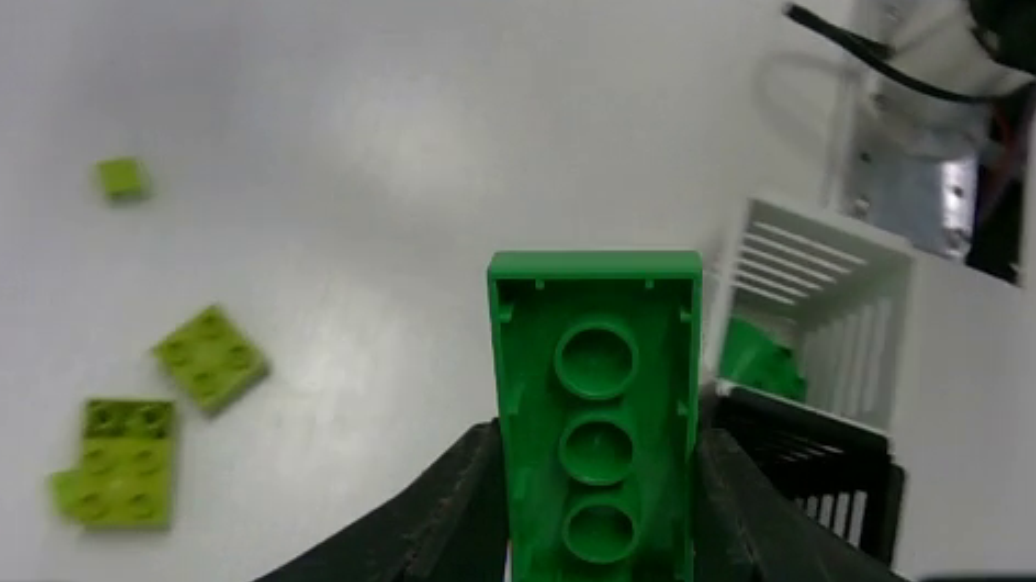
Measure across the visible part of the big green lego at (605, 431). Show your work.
True size ≈ 3.1 cm
Edges: (501, 431), (694, 431)
Size in the image = 694 − 501 = 193 px
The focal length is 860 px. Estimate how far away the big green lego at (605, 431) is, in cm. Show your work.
Distance = focal length × true size / size in the image = 860 × 3.1 / 193 = 13.8 cm
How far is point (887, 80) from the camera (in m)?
0.462
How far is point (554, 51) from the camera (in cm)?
43.4
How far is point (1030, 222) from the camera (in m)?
0.501
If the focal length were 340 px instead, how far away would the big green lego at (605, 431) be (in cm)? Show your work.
Distance = focal length × true size / size in the image = 340 × 3.1 / 193 = 5.5 cm
